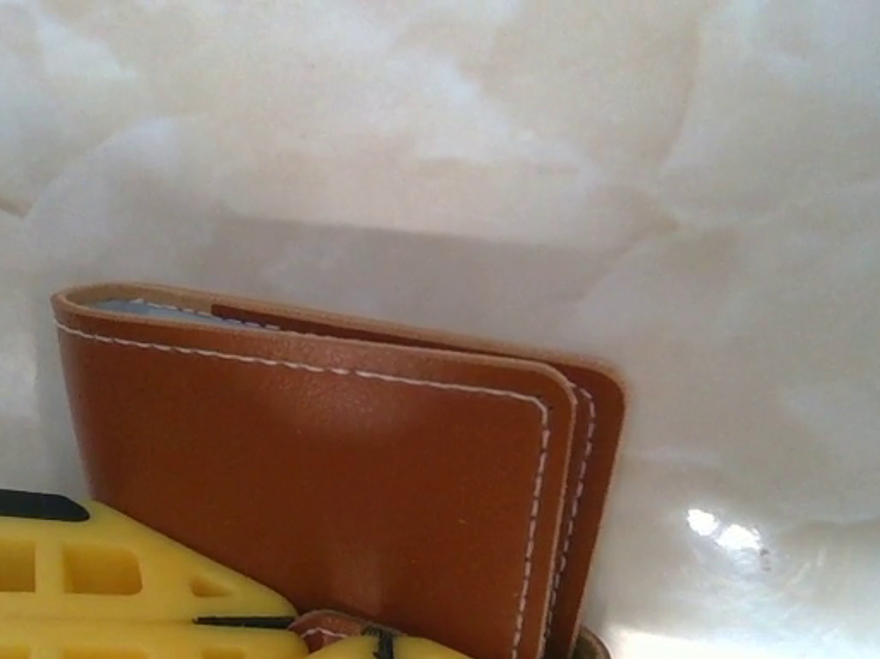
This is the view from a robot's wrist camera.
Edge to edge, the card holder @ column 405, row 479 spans 1.6 inches.
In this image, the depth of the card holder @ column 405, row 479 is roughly 3.3 inches.
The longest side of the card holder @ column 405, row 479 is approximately 3.0 inches.
